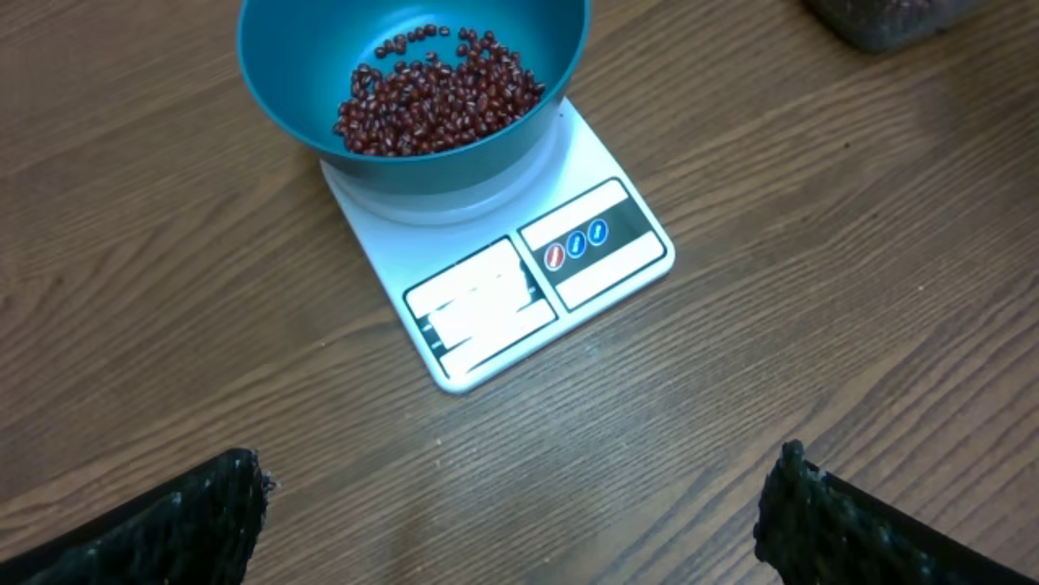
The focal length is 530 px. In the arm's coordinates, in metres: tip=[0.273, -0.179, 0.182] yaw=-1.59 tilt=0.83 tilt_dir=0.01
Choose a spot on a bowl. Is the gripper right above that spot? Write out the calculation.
Bowl: at (293, 47)
Spot straight below the gripper: (528, 492)
Offset right in the picture ≈ -0.126 m
Offset up in the picture ≈ 0.218 m
Picture right, in the arm's axes = (cos(yaw), sin(yaw)) = (cos(-1.59), sin(-1.59)) = (-0.019, -1.000)
Picture up, in the arm's axes = (-sin(yaw), cos(yaw)) = (1.000, -0.019)
Move = offset right * picture right + offset up * picture up = -0.126 * (-0.019, -1.000) + 0.218 * (1.000, -0.019) = (0.220, 0.122) m
Target = tip + move = (0.273, -0.179) + (0.220, 0.122) = (0.493, -0.057) m
Distance to move = sqrt(0.220^2 + 0.122^2) = 0.252 m
Lined up (within 0.02 m)? 0.252 >= 0.02, so no
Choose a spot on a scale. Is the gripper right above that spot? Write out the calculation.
Scale: at (486, 301)
Spot straight below the gripper: (528, 492)
Offset right in the picture ≈ -0.024 m
Offset up in the picture ≈ 0.098 m
Picture right, in the arm's axes = (cos(yaw), sin(yaw)) = (cos(-1.59), sin(-1.59)) = (-0.019, -1.000)
Picture up, in the arm's axes = (-sin(yaw), cos(yaw)) = (1.000, -0.019)
Move = offset right * picture right + offset up * picture up = -0.024 * (-0.019, -1.000) + 0.098 * (1.000, -0.019) = (0.098, 0.022) m
Target = tip + move = (0.273, -0.179) + (0.098, 0.022) = (0.371, -0.157) m
Distance to move = sqrt(0.098^2 + 0.022^2) = 0.100 m
Lined up (within 0.02 m)? 0.100 >= 0.02, so no
